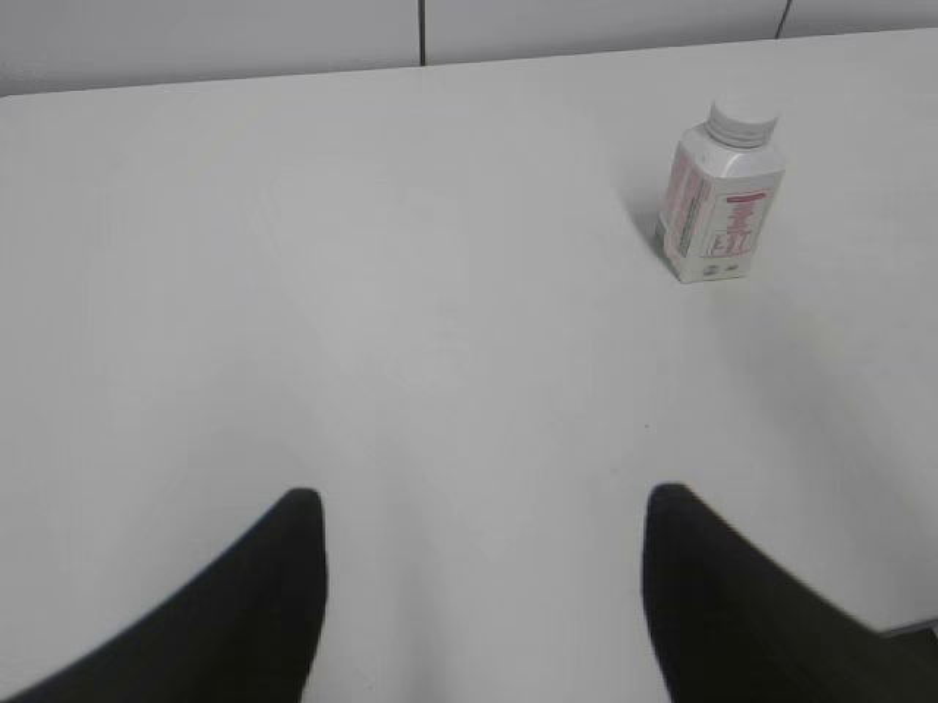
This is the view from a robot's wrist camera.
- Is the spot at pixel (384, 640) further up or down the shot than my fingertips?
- down
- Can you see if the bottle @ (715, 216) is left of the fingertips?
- no
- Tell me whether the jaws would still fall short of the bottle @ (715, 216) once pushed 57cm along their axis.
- no
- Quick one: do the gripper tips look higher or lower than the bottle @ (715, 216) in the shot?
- lower
